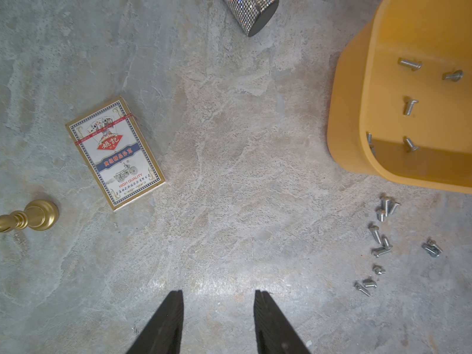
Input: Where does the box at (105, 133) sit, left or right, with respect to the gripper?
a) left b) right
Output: a) left
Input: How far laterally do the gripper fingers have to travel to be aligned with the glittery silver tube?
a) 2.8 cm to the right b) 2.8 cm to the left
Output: a) 2.8 cm to the right
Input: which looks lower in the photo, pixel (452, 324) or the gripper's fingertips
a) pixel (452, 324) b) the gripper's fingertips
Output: a) pixel (452, 324)
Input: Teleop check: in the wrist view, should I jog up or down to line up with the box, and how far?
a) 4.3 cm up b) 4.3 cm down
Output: a) 4.3 cm up
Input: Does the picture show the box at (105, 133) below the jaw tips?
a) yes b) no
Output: b) no
